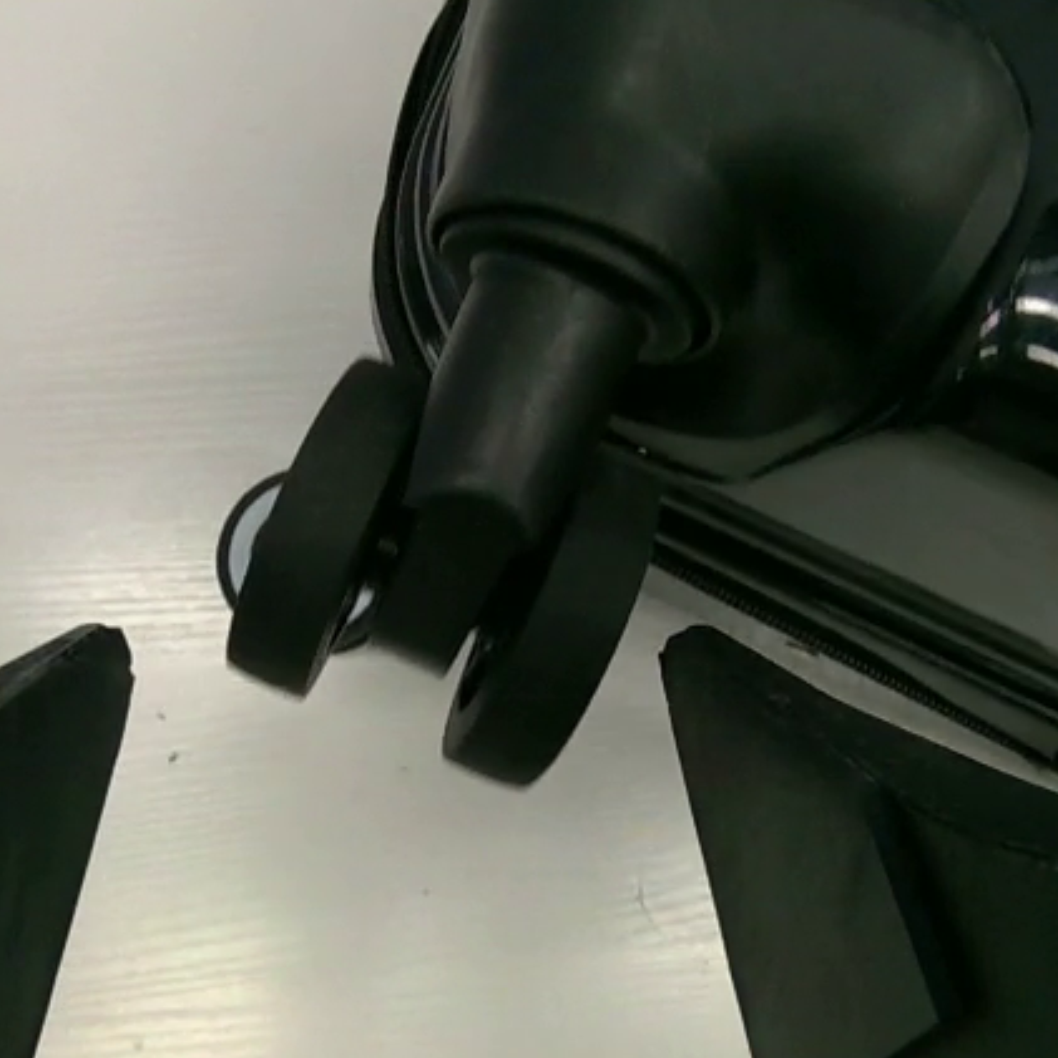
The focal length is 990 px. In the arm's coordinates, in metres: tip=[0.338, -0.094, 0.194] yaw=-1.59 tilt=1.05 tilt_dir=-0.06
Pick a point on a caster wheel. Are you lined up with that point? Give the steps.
Caster wheel: pixel (302, 531)
Where the gripper would land if it went straight down: (395, 626)
Gap right in the image: about -0.014 m
Gap up in the image: about 0.013 m
Image right, in the arm's axes = (cos(yaw), sin(yaw)) = (cos(-1.59), sin(-1.59)) = (-0.019, -1.000)
Image up, in the arm's axes = (-sin(yaw), cos(yaw)) = (1.000, -0.019)
Move = gap right * image right + gap up * image up = -0.014 * (-0.019, -1.000) + 0.013 * (1.000, -0.019) = (0.013, 0.014) m
Goal = tip + move = (0.338, -0.094) + (0.013, 0.014) = (0.351, -0.080) m
Distance to move = sqrt(0.013^2 + 0.014^2) = 0.019 m
Lined up (within 0.02 m)? 0.019 < 0.02, so yes
